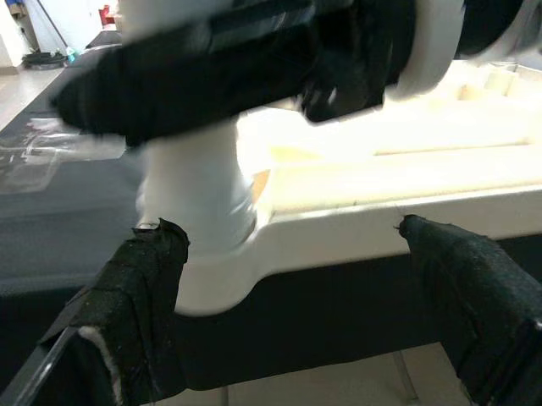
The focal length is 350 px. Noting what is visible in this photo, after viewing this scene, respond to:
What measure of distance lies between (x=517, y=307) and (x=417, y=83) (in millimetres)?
67

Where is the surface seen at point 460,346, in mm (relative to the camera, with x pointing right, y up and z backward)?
(42, -32, -76)

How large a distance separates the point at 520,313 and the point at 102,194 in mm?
243

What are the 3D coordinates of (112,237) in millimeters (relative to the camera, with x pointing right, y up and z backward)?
(-93, -19, -199)

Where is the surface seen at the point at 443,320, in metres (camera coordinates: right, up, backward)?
(0.042, -0.028, -0.082)

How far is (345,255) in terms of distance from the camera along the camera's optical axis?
0.534 feet

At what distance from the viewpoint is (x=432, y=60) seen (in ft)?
0.312

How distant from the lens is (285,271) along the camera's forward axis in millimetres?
162

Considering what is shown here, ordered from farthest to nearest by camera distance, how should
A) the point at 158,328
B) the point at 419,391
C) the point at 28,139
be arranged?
the point at 419,391, the point at 28,139, the point at 158,328

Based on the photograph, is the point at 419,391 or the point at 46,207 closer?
the point at 46,207

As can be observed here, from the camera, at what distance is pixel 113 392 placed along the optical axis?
0.063 m

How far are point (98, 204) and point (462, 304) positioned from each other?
22.3 cm

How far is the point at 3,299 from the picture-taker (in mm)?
161

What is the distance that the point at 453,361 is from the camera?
0.254 ft

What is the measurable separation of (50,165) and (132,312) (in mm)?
257

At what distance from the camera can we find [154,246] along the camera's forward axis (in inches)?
3.22

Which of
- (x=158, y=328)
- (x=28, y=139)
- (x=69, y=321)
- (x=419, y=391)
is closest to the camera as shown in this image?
(x=69, y=321)

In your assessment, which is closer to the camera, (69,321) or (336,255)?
(69,321)

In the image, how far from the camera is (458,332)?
0.252 feet

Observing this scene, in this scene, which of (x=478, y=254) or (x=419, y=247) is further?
(x=419, y=247)

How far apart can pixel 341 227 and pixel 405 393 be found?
0.788m

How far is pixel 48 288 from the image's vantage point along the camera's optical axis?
164 mm

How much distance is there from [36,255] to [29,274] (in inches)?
0.60
